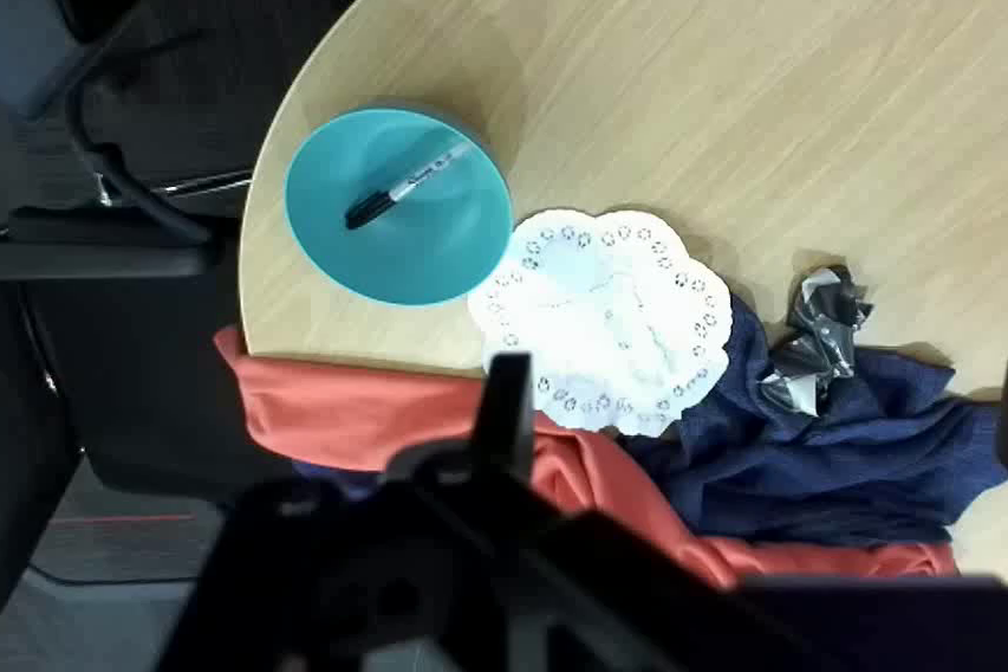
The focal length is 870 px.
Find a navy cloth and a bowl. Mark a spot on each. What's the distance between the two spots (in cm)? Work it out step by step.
Navy cloth: pixel (854, 477), depth ~ 85.4 cm
Bowl: pixel (423, 252), depth ~ 71.9 cm
Difference in the image plane ~ 45.2 cm
Depth difference = 85.4 - 71.9 = 13.5 cm
Straight-line distance = sqrt(difference in the image plane**2 + depth difference**2) = sqrt(45.2**2 + 13.5**2) = 47.2 cm
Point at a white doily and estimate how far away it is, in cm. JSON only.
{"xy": [597, 299], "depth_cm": 77.6}
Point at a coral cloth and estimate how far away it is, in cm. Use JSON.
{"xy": [335, 415], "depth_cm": 82.1}
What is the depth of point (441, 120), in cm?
62.3
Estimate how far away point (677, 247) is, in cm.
74.0
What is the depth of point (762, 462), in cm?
83.8
